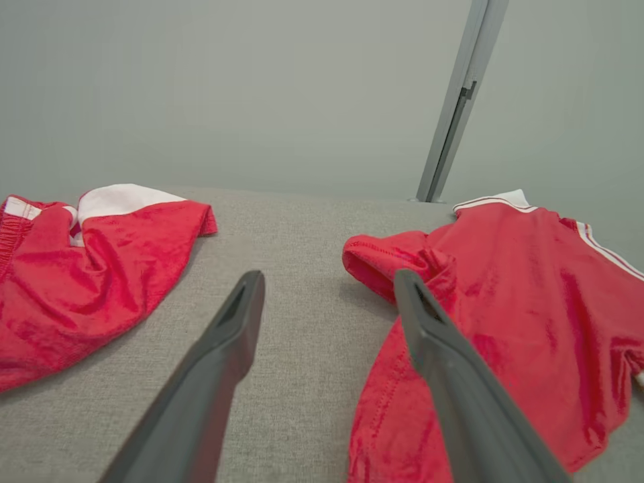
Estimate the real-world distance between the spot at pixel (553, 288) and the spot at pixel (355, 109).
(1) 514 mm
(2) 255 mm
1
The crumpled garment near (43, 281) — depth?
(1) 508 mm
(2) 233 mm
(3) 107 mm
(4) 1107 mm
2
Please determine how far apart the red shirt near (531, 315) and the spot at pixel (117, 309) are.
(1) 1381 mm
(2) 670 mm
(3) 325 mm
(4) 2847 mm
3
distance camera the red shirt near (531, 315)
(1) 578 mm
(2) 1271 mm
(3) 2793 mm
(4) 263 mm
4
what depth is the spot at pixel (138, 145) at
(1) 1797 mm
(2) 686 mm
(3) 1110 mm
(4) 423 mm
2
